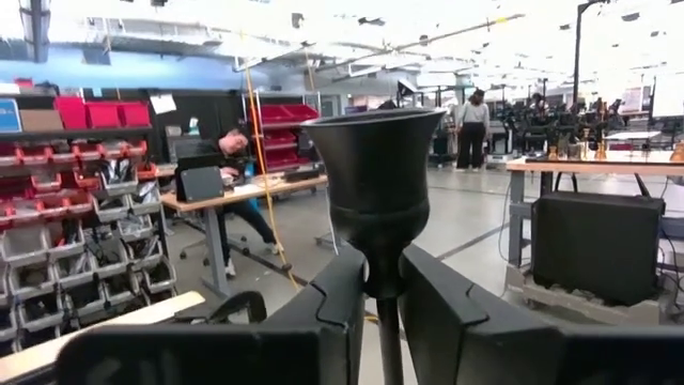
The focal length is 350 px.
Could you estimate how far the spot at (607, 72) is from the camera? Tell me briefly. The spot at (607, 72) sits 457 cm from the camera.
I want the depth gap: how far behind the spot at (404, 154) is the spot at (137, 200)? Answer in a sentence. The depth gap between the spot at (404, 154) and the farther spot at (137, 200) is 179 cm.
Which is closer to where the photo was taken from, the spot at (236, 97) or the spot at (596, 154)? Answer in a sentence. In this photo, of the spot at (236, 97) and the spot at (596, 154), the one closer to the camera is the spot at (596, 154).
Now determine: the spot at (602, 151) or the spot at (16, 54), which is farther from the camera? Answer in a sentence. As for the spot at (602, 151) and the spot at (16, 54), the farther away is the spot at (16, 54).
